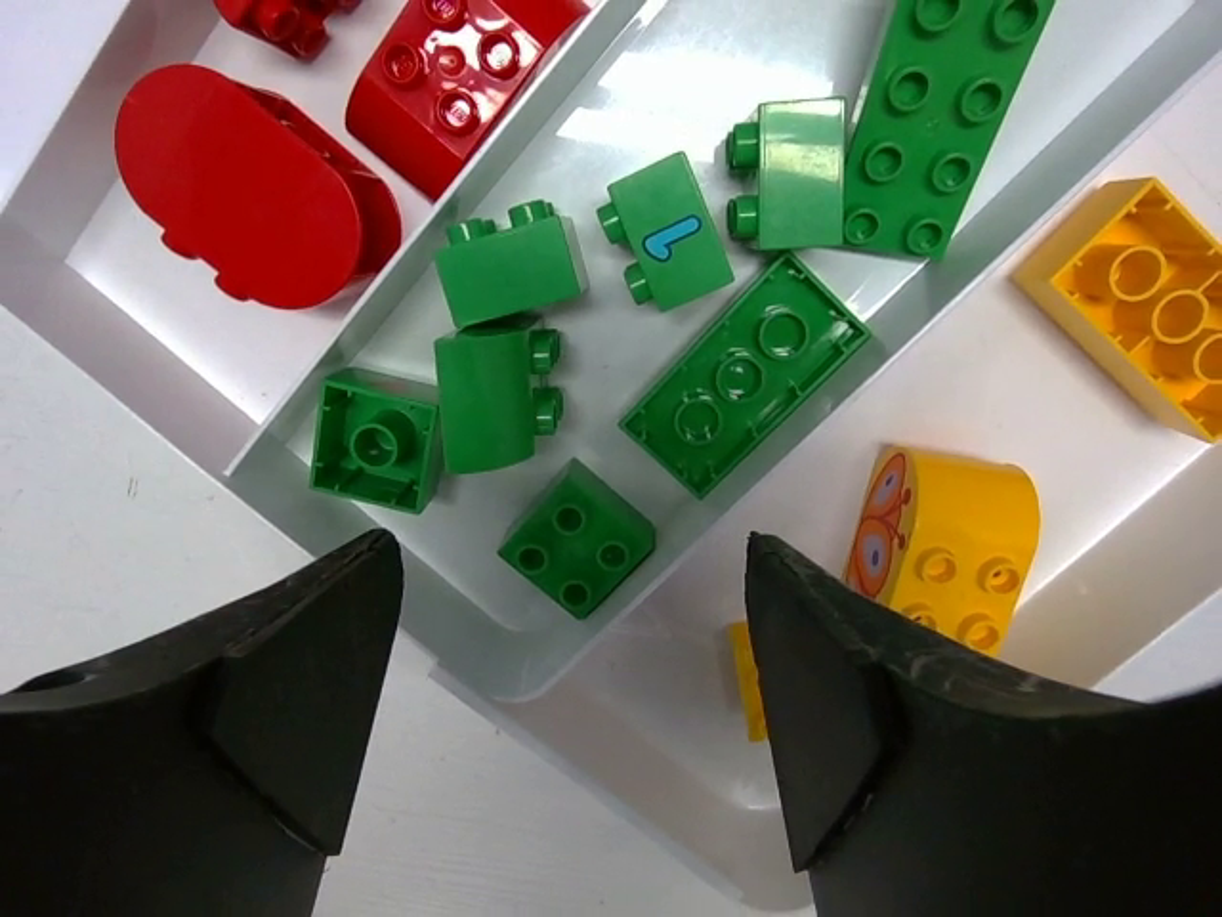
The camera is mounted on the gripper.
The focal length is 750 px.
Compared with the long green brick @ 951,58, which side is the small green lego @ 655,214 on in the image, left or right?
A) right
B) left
B) left
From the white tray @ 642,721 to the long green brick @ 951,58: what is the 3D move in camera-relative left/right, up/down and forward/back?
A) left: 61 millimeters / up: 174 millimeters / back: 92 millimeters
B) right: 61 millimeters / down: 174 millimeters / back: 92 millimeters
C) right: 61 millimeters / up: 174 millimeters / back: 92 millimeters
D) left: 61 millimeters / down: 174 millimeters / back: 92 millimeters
C) right: 61 millimeters / up: 174 millimeters / back: 92 millimeters
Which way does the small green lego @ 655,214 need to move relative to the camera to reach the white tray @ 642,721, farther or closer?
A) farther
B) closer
A) farther
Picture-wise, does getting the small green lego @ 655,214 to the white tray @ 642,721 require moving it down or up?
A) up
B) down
B) down
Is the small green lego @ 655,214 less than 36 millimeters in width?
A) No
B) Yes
B) Yes
